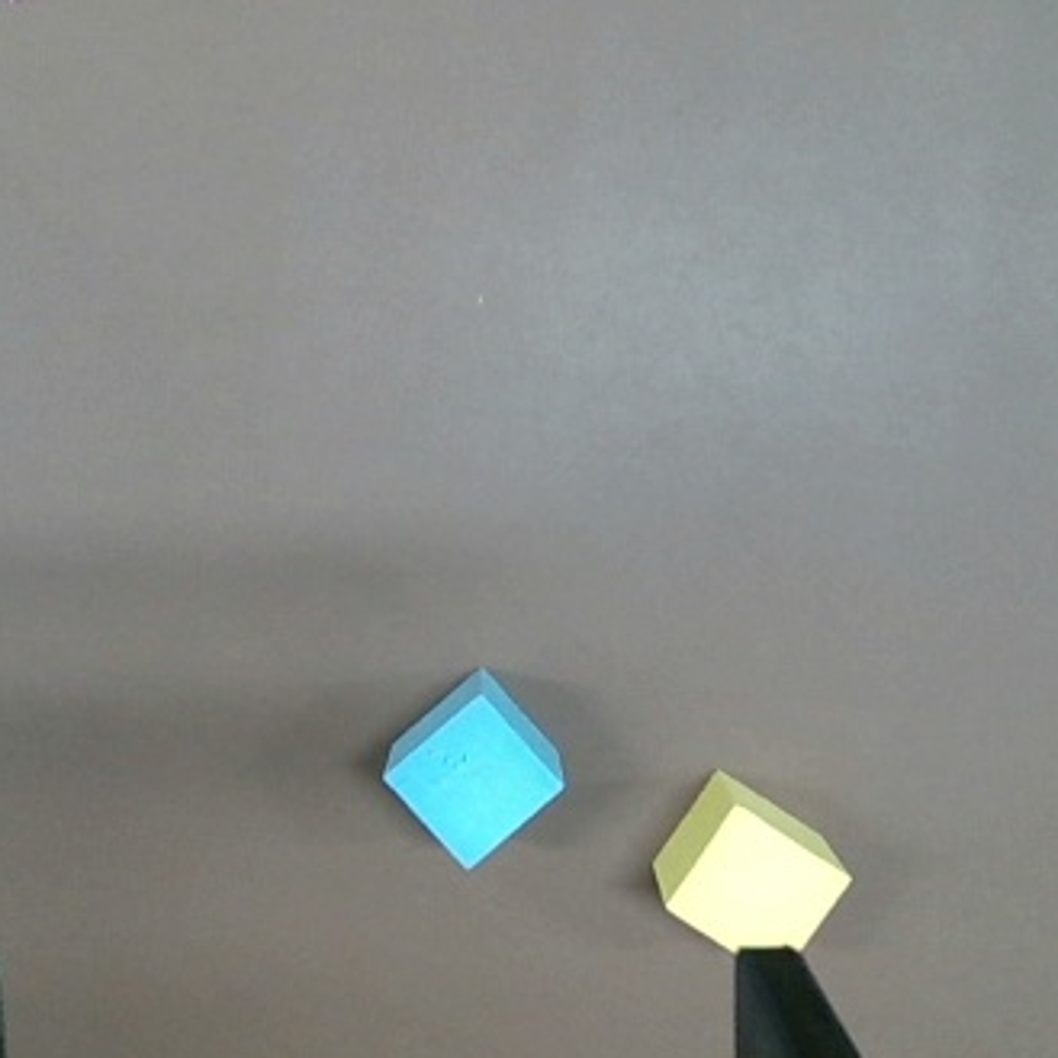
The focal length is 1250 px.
> In this photo, which edge of the yellow cube at pixel [744, 869] faces toward the light blue block at pixel [471, 766]: right or left?
(A) left
(B) right
(A) left
> In this photo, which way should my eyes move to go from the light blue block at pixel [471, 766] to the yellow cube at pixel [744, 869], left or right?
(A) left
(B) right
(B) right
